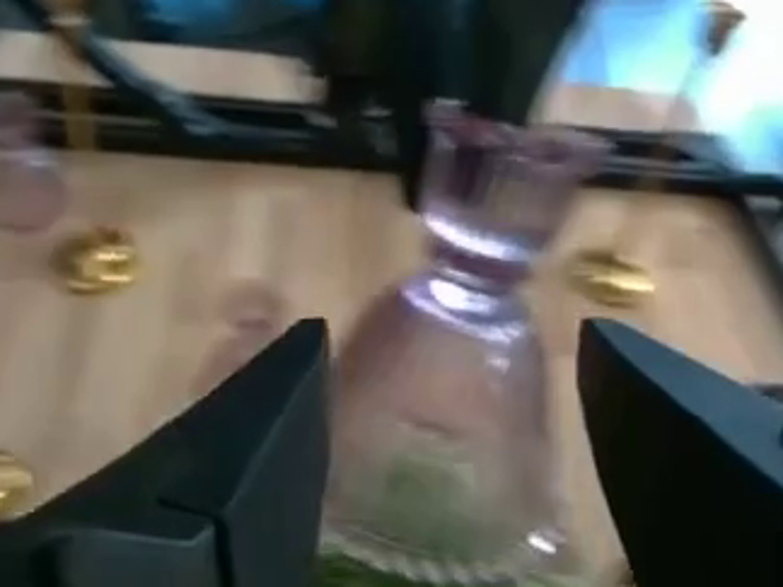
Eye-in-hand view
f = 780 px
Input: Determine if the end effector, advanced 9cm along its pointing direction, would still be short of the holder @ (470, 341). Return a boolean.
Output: False
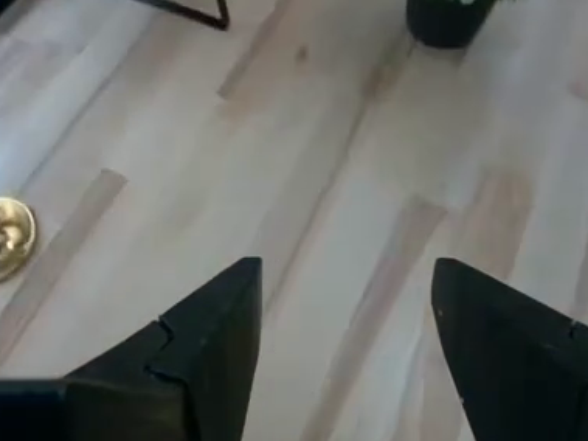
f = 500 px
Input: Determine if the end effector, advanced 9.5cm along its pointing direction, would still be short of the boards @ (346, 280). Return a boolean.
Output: True
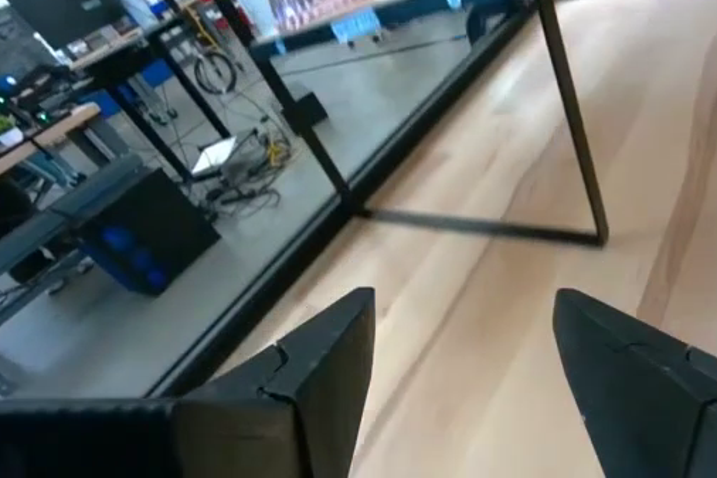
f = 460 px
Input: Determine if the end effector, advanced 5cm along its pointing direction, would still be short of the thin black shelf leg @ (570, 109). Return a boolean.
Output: True
